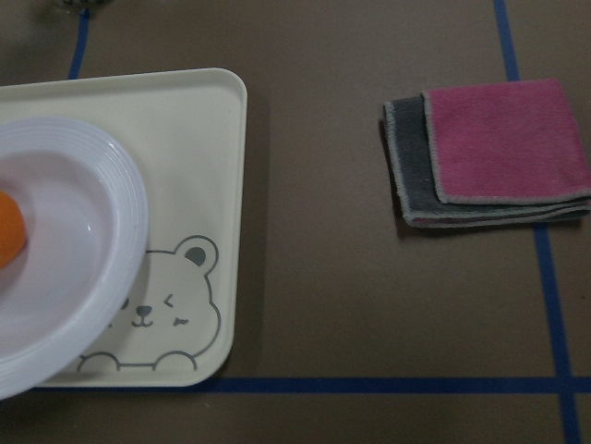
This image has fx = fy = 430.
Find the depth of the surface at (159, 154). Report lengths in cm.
36
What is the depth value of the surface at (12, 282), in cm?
32
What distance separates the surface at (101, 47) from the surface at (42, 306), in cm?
26
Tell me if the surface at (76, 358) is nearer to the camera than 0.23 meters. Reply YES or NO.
NO.
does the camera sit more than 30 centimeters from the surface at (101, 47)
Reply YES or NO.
YES.
